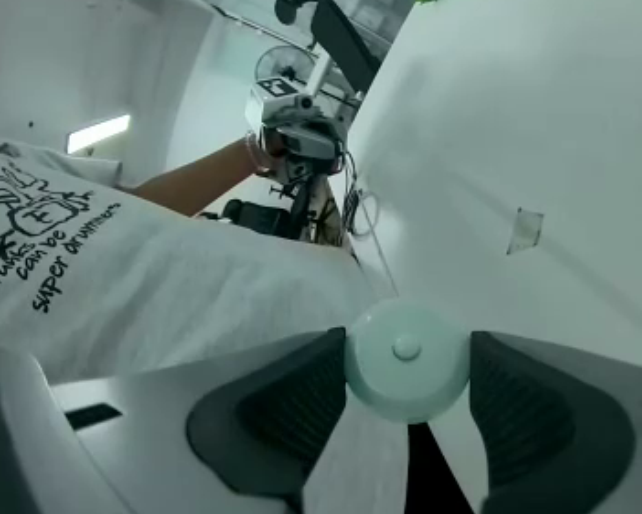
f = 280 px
closest to cam between the spot at pixel 425,222 and the tape measure seen at 406,361?
tape measure seen at 406,361
what is distance of the spot at pixel 240,44 to the camera
Give it in inches. Number only.
139.8
Under 2.1 inches from the camera, the spot at pixel 456,348? Write 1 for yes and 0 for no.
0
Find the depth of the spot at pixel 619,50. Give it in inches. Number only.
2.8
Is it the case that the spot at pixel 222,165 lies farther from the camera than the spot at pixel 183,141? Write 1 for yes and 0 for no.
0
Could you estimate how far the spot at pixel 176,145 is from the camera (inches)? Number only.
159.6
